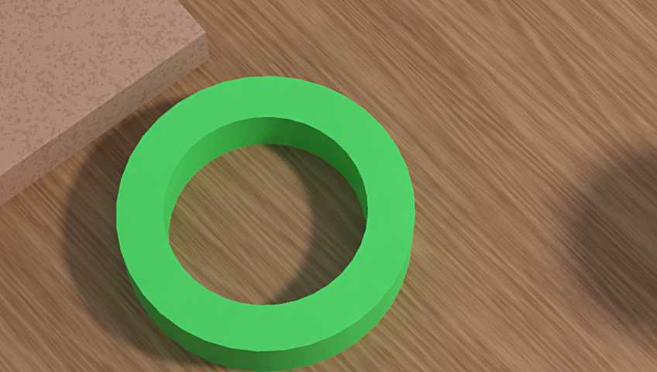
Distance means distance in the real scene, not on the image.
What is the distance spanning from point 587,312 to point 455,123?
92mm

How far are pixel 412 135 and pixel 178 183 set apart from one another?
0.094 meters

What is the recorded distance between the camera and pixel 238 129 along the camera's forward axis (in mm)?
651

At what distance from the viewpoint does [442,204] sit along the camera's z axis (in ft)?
2.157

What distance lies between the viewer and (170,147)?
640 millimetres

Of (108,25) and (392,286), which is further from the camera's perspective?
(108,25)

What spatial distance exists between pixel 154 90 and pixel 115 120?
0.76 inches

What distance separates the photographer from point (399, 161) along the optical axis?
638 mm

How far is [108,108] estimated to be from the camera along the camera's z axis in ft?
2.147

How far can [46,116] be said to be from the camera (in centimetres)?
64.6

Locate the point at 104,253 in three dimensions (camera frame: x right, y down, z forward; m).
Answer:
(-0.086, 0.026, 0.649)

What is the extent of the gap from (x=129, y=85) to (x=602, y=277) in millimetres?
195

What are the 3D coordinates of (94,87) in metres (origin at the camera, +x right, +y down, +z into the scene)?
(-0.089, -0.038, 0.651)

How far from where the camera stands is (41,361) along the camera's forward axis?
2.070ft

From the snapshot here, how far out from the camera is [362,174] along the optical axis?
2.087 feet

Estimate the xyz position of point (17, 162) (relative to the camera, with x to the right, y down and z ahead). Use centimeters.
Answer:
(-11.7, -0.9, 63.8)

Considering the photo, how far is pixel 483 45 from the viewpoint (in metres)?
0.686

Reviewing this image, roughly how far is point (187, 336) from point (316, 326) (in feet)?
0.156

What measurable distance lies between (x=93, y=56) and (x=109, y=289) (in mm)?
90
